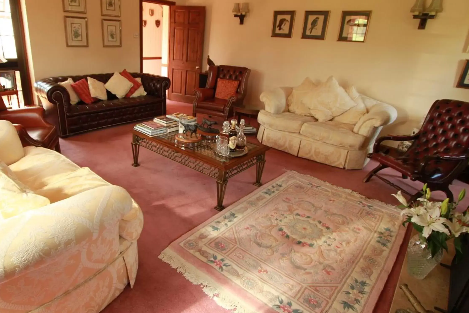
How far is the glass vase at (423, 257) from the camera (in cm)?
160.8
